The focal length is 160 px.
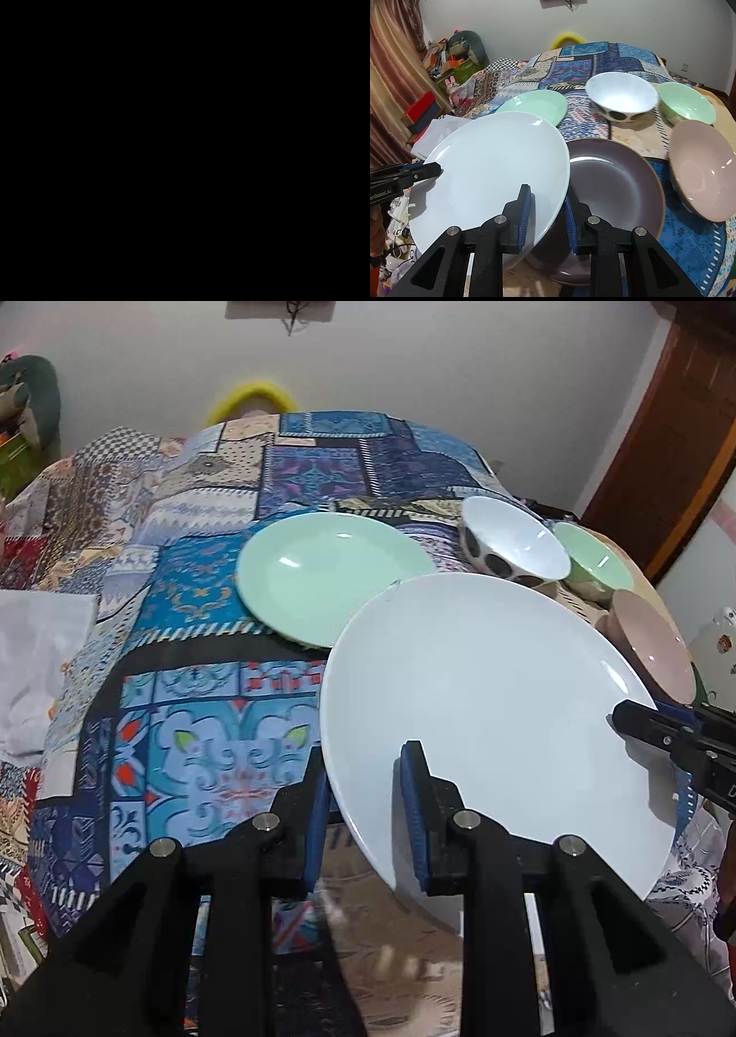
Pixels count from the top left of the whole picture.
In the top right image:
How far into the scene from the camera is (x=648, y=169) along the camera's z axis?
174mm

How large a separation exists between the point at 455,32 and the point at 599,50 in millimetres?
1718

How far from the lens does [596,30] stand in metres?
1.105

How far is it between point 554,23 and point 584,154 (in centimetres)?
148.8

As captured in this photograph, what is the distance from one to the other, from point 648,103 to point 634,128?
0.058 m

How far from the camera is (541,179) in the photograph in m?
0.135

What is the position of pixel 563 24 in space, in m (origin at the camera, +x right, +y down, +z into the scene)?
(0.122, -1.154, 1.119)

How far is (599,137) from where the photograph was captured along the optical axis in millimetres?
244

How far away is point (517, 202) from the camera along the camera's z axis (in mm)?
94

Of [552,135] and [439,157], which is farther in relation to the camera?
[439,157]

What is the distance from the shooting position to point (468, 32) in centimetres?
116.0

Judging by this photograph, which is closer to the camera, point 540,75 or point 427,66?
point 540,75

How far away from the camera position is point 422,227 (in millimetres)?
112

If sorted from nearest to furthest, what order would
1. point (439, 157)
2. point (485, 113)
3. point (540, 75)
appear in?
point (439, 157)
point (485, 113)
point (540, 75)

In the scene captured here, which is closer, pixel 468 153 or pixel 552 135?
pixel 552 135

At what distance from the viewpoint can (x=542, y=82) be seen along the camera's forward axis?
1.921ft

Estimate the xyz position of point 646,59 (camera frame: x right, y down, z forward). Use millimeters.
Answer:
(422, -399, 526)

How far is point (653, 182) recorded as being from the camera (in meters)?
0.163

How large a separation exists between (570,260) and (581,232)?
99mm

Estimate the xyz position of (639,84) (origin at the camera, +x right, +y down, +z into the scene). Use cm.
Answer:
(18.8, -13.9, 28.3)

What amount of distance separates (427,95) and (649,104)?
1220mm

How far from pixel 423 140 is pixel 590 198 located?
0.867 meters

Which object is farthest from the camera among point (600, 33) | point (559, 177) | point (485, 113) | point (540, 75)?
point (600, 33)
